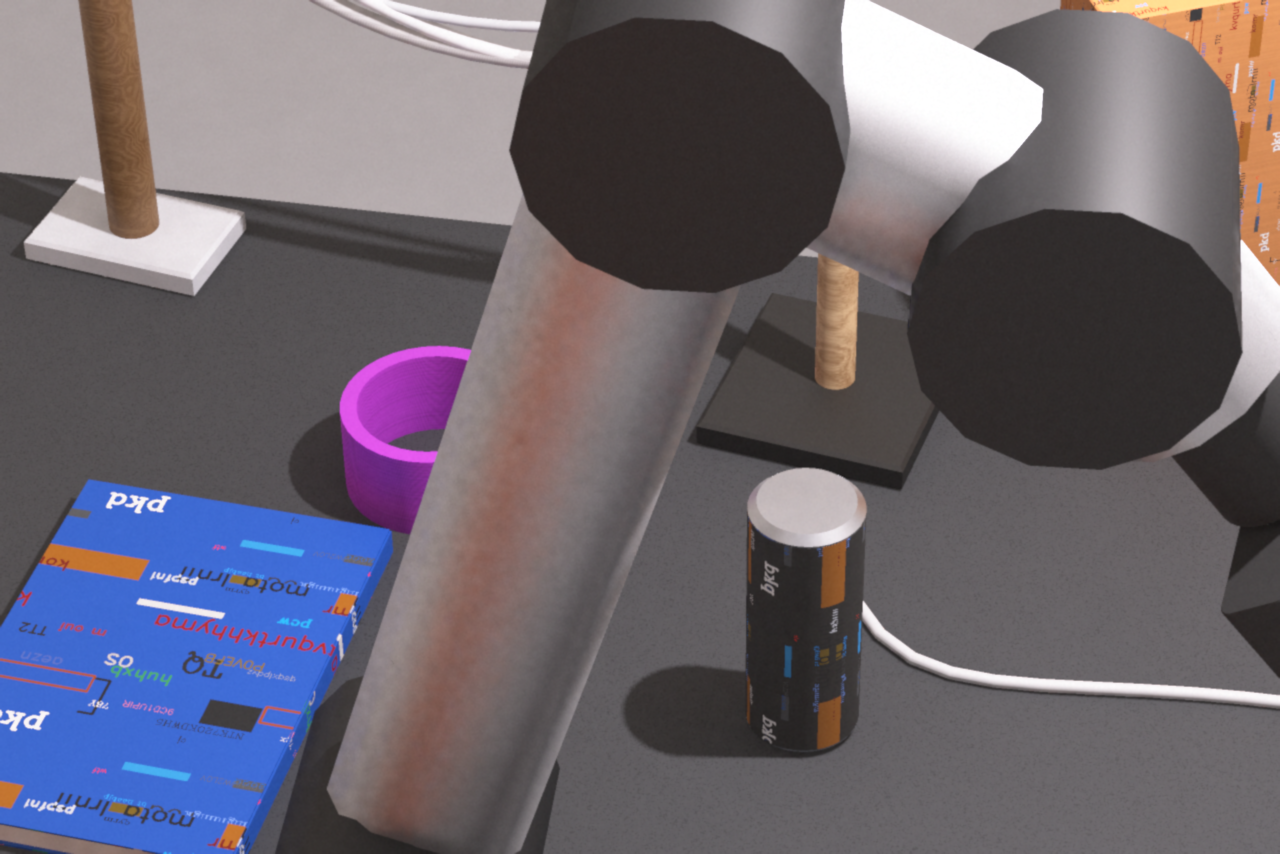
Could you estimate how far the surface at column 842, row 466 is from the camera? 1.75 m
How far is the can at column 804, row 608 from me, looking through this camera? 1.54 m
Could you estimate how far the surface at column 437, row 192 is from the camera? 3.01 m
Estimate the real-world distance between the surface at column 372, row 359 and the surface at column 836, row 126. 0.77 m
Checking: how far is the can at column 804, row 608 from the surface at column 842, row 466? 0.22 m
Compute the depth of the surface at column 372, row 359 in camera coordinates. 1.84 m
